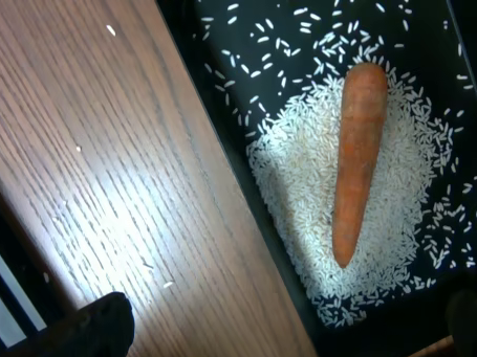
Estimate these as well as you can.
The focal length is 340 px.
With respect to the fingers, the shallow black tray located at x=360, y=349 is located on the right.
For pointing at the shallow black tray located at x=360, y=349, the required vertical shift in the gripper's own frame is down.
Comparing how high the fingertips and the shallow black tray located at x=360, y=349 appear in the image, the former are higher.
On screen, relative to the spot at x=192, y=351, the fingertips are higher.
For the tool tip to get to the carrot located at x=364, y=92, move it 0.045 m to the right, 0.035 m up and 0.135 m forward.
